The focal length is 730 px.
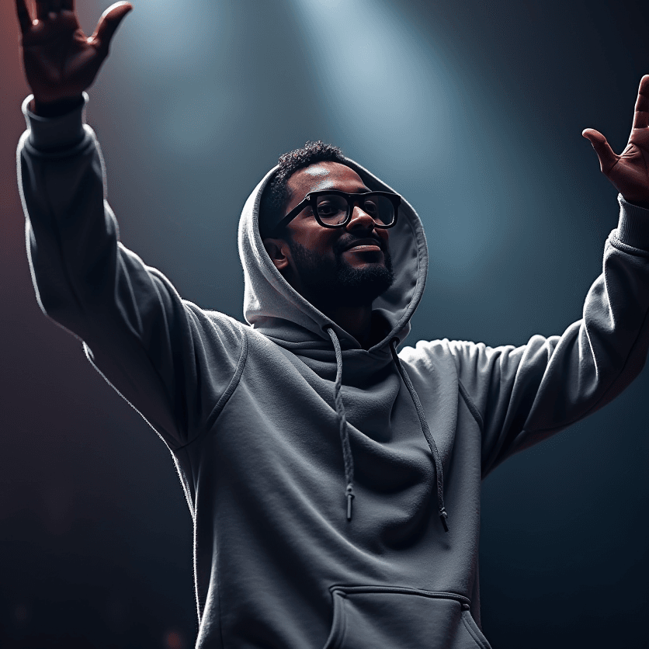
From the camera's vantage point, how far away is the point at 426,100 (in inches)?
125

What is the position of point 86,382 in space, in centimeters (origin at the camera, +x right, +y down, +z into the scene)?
(-94, 23, 292)

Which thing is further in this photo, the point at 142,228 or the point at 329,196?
the point at 142,228

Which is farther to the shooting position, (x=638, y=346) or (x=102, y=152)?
(x=102, y=152)

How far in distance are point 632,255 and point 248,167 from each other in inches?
76.4

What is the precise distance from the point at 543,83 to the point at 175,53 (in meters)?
1.58

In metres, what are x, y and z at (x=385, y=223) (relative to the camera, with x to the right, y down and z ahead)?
(0.15, -0.25, 1.79)

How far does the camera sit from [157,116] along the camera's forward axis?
9.90ft

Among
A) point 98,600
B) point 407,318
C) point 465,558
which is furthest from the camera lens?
point 98,600

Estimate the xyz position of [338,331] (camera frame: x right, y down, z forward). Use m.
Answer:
(0.03, 0.01, 1.47)

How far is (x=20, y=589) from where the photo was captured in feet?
8.79

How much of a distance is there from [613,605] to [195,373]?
2289 millimetres

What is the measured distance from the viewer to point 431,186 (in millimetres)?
3080

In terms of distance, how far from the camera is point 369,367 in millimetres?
1476

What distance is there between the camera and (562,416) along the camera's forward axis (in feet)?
5.04

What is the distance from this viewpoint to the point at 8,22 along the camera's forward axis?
2.89 m

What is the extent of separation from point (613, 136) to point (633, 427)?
1.24m

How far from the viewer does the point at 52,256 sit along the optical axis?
1.06 metres

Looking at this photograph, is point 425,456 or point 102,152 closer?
point 425,456

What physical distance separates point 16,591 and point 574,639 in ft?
6.83

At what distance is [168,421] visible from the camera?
123 centimetres

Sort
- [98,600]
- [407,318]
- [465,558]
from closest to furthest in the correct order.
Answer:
[465,558] < [407,318] < [98,600]

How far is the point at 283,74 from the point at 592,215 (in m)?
1.45
